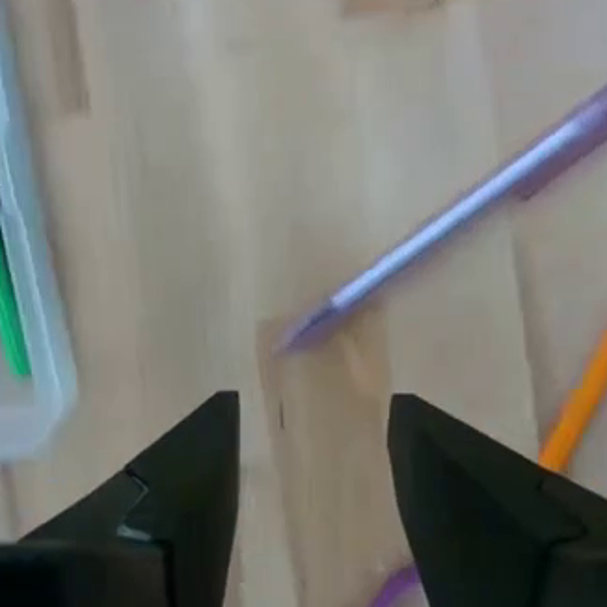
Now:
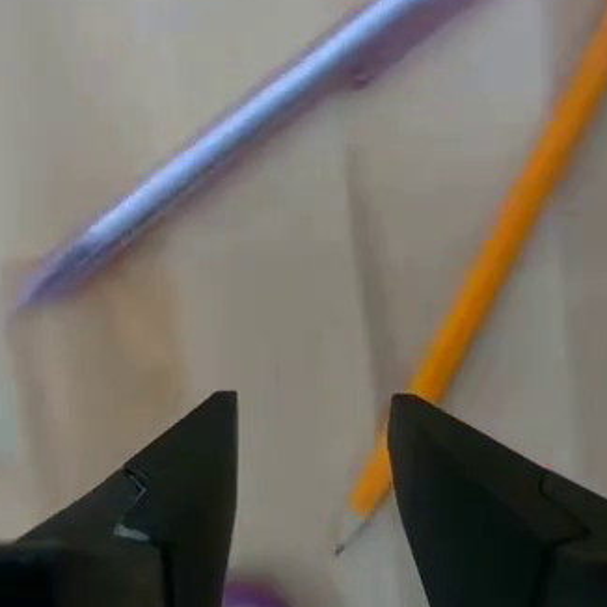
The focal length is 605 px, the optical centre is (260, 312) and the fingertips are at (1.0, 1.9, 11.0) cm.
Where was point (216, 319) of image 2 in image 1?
[419, 365]
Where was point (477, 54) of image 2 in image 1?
out of view
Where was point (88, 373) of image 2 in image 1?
[323, 405]
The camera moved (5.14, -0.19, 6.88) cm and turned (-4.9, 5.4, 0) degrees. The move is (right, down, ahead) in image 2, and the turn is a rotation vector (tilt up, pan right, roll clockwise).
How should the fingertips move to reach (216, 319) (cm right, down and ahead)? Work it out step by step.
Match in image 1: (419, 365)
Lens distortion: small
With the camera's turn undone = (419, 365) rotated by (4.9, -5.4, 0) degrees = (359, 313)
Shift in x = 359 - 216 = 143 px
Pixels from centre = 359 - 260 = 99 px
Depth = (focal length × move right - pixels from centre × move ahead) / shift = (605 × 5.14 - 99 × 6.88) / 143 = (3109.7 - 681.12) / 143 = 2428.58 / 143 = 17.0 cm
Right of the camera = (x - centre x) × depth / focal length = (216 - 260) × 17.0 / 605 = -1.2 cm
Down from the camera = (y - centre y) × depth / focal length = (319 - 312) × 17.0 / 605 = 0.2 cm
From the fingertips = (right, down, depth) - fingertips = (-1.2, 0.2, 17.0) - (1.0, 1.9, 11.0) = (-2.2, -1.7, 6.0) cm
Would the fingertips close on that exact spot? no
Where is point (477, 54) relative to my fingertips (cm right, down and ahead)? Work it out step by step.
Match in image 1: out of view, so can't triangulate
Depth ≈ 16.1 cm
Right of the camera = (x - centre x) × depth / focal length = (477 - 260) × 16.1 / 605 = 5.8 cm
Down from the camera = (y - centre y) × depth / focal length = (54 - 312) × 16.1 / 605 = -6.9 cm
From the fingertips = (right, down, depth) - fingertips = (5.8, -6.9, 16.1) - (1.0, 1.9, 11.0) = (4.8, -8.8, 5.1) cm
Would the fingertips close on that exact spot? no
